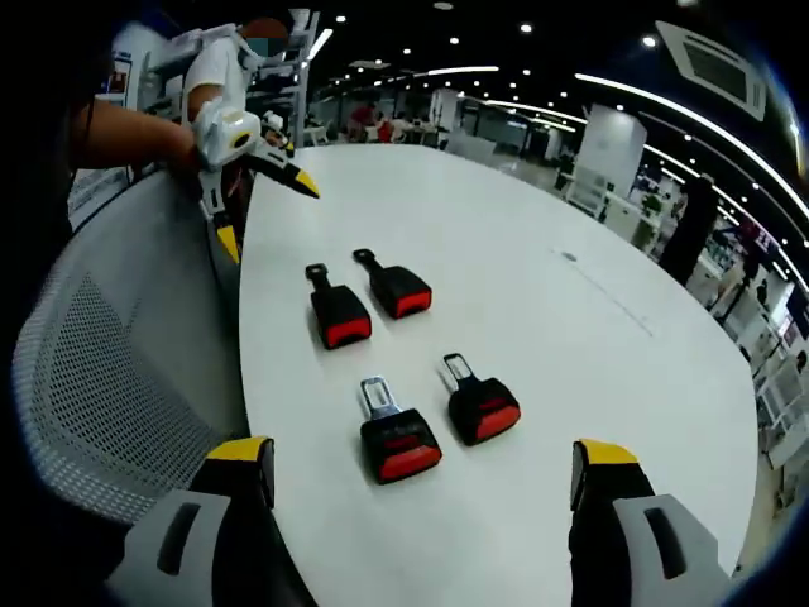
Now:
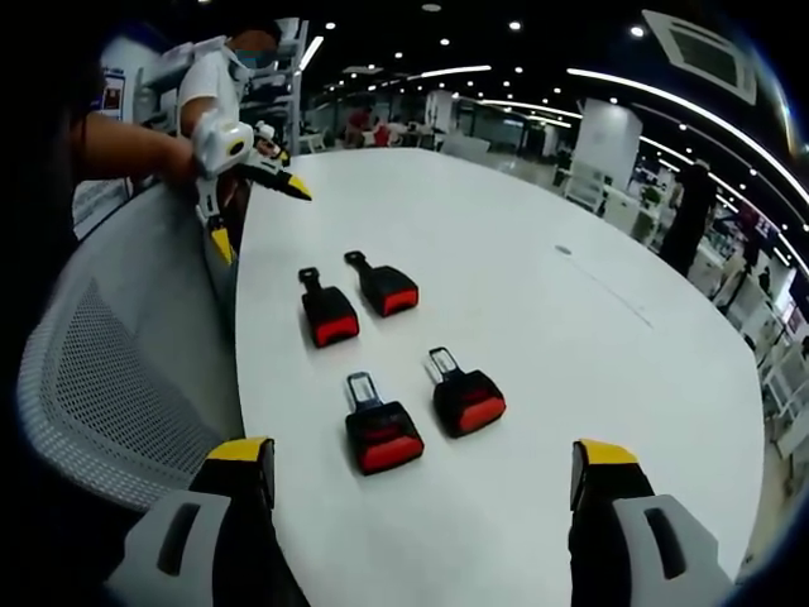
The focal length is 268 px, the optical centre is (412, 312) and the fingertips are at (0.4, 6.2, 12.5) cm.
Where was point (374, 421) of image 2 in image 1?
[392, 430]
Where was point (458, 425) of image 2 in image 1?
[474, 434]
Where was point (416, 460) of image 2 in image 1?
[432, 469]
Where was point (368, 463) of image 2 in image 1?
[385, 473]
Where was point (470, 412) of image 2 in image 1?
[488, 421]
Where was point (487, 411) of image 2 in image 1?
[503, 420]
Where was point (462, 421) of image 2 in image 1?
[479, 430]
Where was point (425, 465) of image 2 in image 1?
[440, 474]
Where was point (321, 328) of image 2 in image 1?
[332, 329]
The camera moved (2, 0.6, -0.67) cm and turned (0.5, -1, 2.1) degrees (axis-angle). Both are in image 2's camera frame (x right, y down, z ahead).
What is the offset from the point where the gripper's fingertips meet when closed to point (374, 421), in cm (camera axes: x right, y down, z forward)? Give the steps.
Match in image 1: (392, 430)
Lens distortion: small
Corrected for the turn = (392, 430) rotated by (-0.5, 1, -2.1) degrees = (401, 433)
Disparity in x = 401 − 374 = 27 px
Pixels from centre = 401 − 412 = -11 px
Depth = (focal length × move right − pixels from centre × move ahead) / disparity = (268 × 2 − (-11) × (-0.67)) / 27 = (536 − 7.37) / 27 = 528.63 / 27 = 19.6 cm
Right of the camera ≈ -2.9 cm
Down from the camera ≈ 8.5 cm
Offset = (right, down, depth) − fingertips = (-2.9, 8.5, 19.6) − (0.4, 6.2, 12.5) = (-3.3, 2.3, 7.1) cm
Is that point where the fingertips would close? no
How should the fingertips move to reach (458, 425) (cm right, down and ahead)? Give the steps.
Match in image 1: (474, 434)
Lens distortion: too large to triangulate
Estimated depth ≈ 20.2 cm
Right of the camera ≈ 3.7 cm
Down from the camera ≈ 9.2 cm
Offset = (right, down, depth) − fingertips = (3.7, 9.2, 20.2) − (0.4, 6.2, 12.5) = (3.3, 3.0, 7.7) cm
Is that point where the fingertips would close? no
